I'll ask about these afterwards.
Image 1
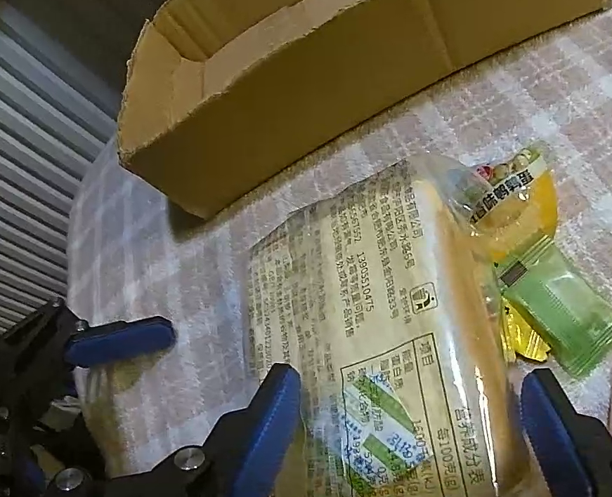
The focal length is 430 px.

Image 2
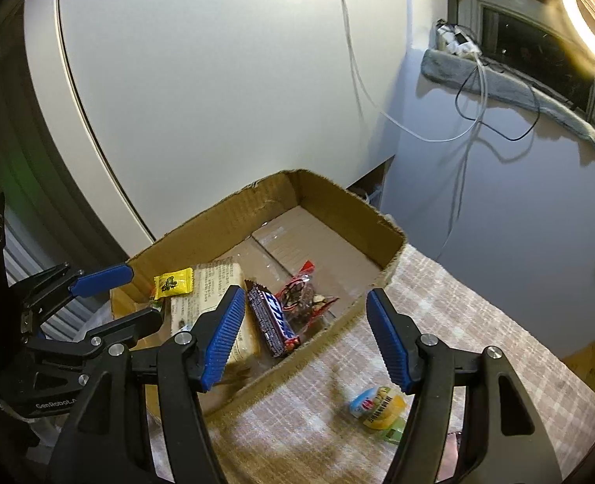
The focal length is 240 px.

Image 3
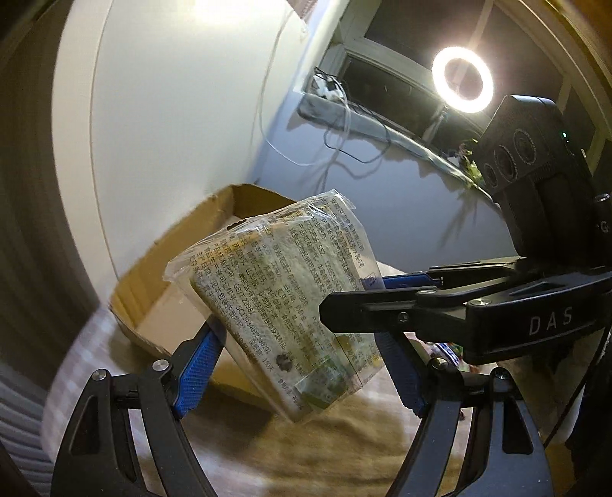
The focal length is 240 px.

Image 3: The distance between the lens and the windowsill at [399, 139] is fifty-nine centimetres.
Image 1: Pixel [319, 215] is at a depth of fourteen centimetres.
